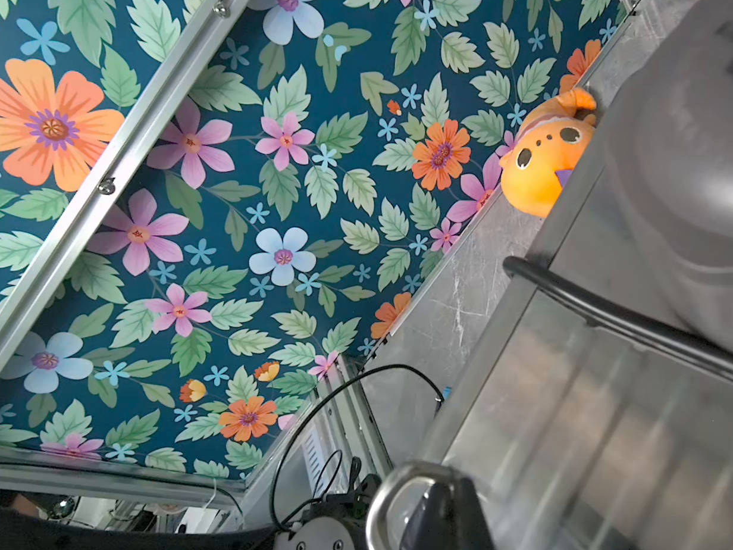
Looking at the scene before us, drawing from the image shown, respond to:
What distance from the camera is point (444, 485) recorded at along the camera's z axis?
3.47 inches

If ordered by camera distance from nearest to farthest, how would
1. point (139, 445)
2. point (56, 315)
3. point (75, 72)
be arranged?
point (75, 72)
point (56, 315)
point (139, 445)

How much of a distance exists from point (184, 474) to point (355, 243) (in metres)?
0.45

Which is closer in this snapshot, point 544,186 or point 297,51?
point 544,186

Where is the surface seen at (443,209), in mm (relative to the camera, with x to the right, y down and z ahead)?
(129, -98, 629)

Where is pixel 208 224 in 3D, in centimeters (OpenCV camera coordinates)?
(-18.9, -5.9, 55.0)

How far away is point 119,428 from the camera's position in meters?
0.65

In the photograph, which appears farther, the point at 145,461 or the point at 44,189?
the point at 145,461

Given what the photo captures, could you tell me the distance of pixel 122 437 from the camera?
0.65 metres

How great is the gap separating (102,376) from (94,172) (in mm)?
267

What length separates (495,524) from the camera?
138mm

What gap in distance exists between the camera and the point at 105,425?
2.091 ft

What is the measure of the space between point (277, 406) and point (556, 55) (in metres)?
0.69

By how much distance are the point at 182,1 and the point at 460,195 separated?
1.325 feet

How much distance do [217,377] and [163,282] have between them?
0.534 ft

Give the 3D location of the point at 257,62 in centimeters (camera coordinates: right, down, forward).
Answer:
(-11.5, -22.3, 48.2)

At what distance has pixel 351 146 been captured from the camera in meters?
0.55

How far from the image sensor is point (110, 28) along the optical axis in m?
0.44

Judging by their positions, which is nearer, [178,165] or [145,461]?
[178,165]

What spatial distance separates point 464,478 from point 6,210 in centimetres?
56.0

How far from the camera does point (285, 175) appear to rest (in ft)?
1.79

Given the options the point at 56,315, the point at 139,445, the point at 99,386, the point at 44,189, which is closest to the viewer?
the point at 44,189

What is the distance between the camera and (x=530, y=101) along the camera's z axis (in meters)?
0.59
